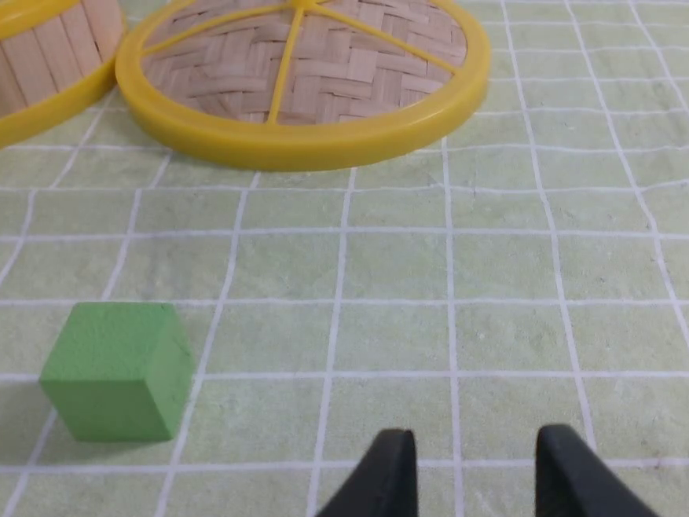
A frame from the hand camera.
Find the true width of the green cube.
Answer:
5.0 cm
